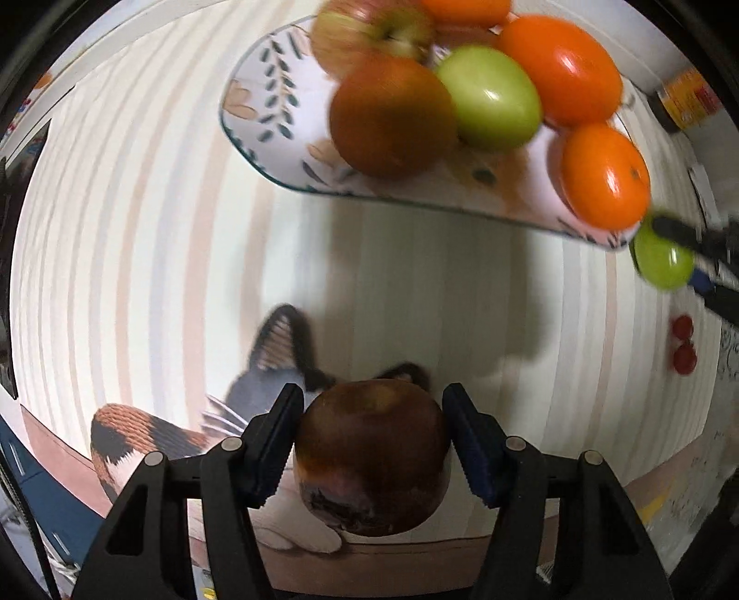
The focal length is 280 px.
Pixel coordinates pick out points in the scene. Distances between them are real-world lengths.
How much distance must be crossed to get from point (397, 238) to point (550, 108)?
11.5 cm

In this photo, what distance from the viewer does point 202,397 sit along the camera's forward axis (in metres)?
0.129

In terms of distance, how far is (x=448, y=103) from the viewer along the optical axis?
95 millimetres

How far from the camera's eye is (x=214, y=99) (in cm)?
12.5

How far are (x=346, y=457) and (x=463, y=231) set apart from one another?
4.53 inches

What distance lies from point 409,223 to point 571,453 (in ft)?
0.598

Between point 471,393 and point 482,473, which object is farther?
point 471,393

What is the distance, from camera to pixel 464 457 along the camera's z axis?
0.078 meters

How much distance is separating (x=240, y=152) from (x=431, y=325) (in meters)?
0.139

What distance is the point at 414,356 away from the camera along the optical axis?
0.436 ft

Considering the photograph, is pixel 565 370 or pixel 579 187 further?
pixel 565 370

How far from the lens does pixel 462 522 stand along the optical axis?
13.6 centimetres

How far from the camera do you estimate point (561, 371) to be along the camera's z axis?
0.137 m

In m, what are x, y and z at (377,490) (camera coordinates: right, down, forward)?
(0.002, 0.050, 0.069)

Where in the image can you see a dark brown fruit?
(372, 454)

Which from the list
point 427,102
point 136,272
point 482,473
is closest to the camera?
point 482,473

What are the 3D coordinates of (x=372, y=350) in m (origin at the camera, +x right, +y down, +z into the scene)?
(0.000, 0.017, 0.132)

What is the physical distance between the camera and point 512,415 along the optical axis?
13.6 centimetres

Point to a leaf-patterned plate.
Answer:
[259,110]
